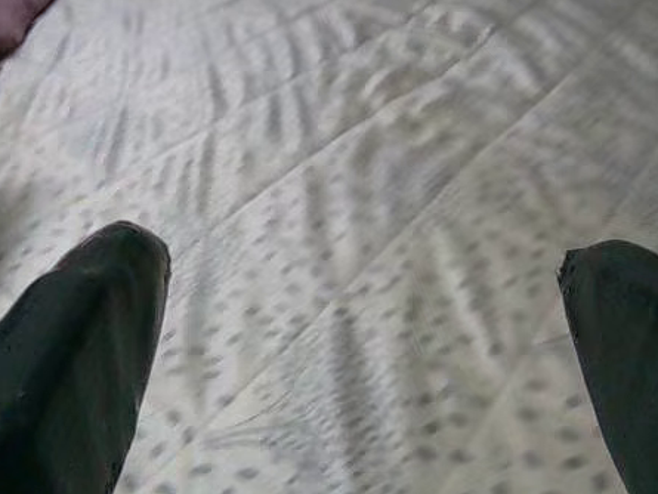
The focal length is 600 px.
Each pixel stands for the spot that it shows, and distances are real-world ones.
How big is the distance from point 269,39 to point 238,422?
44.1cm

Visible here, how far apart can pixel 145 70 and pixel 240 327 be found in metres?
0.337

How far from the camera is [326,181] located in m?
0.410

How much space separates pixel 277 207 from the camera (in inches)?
15.30

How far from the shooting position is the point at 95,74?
0.541m

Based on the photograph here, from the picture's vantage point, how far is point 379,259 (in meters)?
0.349

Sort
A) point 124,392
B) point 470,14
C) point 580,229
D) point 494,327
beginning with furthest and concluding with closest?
point 470,14 → point 580,229 → point 494,327 → point 124,392

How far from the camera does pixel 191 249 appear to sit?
0.360 meters

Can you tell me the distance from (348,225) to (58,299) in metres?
0.307

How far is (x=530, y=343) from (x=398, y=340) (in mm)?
65

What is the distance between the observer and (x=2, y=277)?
0.341 meters

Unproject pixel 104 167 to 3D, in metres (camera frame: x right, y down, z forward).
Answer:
(-0.161, -0.056, 0.426)

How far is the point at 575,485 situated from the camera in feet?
0.803

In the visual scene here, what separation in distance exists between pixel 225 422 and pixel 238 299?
77mm

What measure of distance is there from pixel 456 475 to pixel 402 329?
81 mm

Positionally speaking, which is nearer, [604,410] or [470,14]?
[604,410]

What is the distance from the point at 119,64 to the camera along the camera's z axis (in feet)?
1.830

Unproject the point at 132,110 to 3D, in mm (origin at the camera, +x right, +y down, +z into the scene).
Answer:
(-163, -113, 490)

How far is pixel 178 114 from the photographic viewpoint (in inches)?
19.09

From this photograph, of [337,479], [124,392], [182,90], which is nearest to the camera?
[124,392]

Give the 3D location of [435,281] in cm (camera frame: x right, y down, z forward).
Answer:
(5.8, 1.9, 33.4)

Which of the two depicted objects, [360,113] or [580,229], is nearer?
[580,229]

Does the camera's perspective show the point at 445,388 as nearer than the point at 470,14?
Yes
